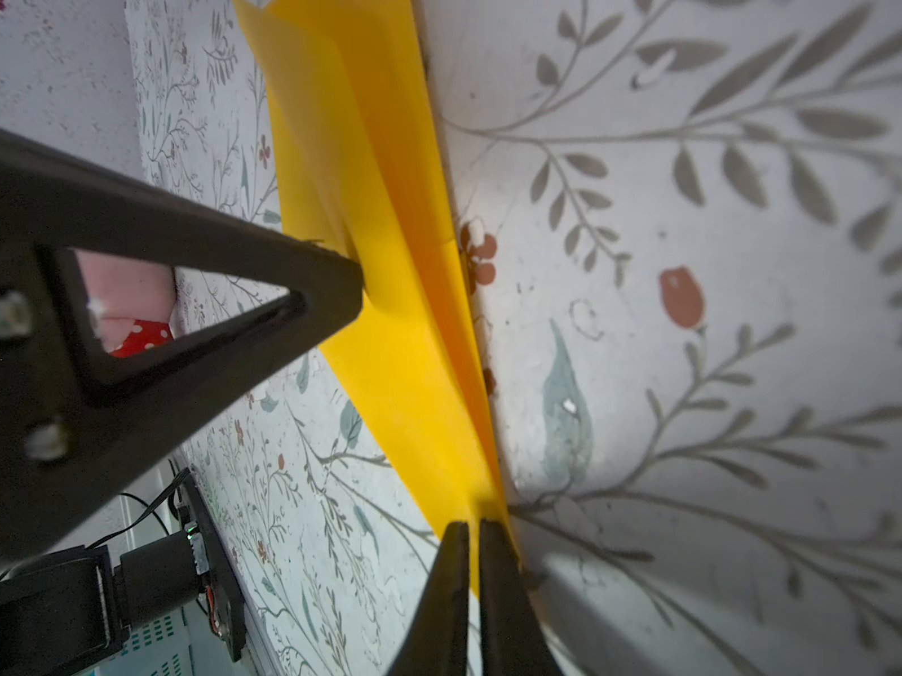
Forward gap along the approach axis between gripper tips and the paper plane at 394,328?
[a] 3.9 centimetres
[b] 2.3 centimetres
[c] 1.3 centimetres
a
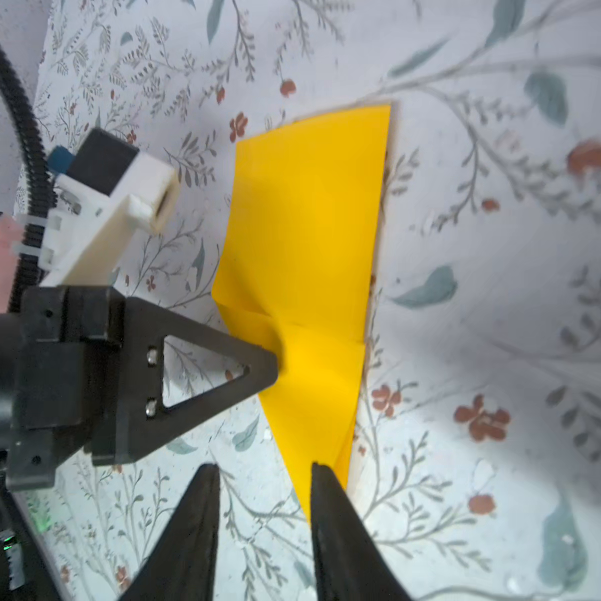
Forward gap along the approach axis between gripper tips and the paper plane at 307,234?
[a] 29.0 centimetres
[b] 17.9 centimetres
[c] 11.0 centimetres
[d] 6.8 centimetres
c
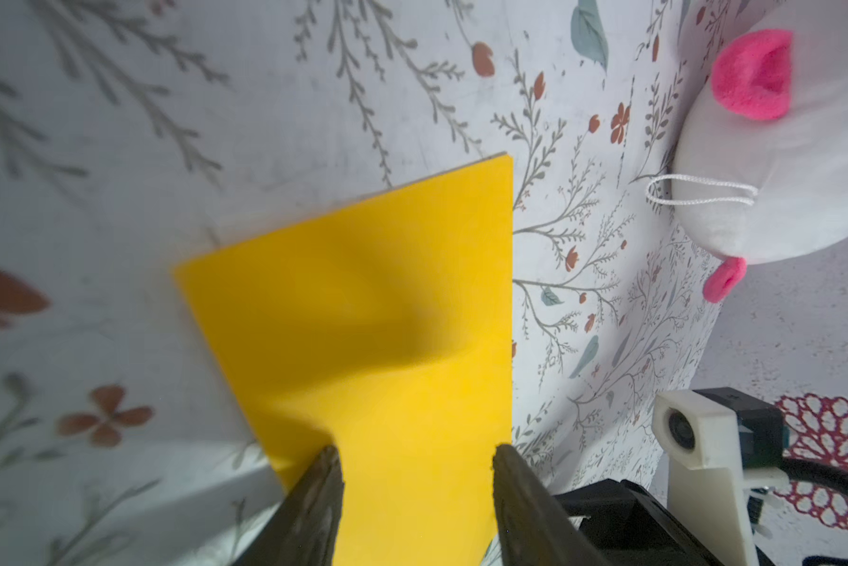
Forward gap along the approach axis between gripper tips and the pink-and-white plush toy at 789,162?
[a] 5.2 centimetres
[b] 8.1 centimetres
b
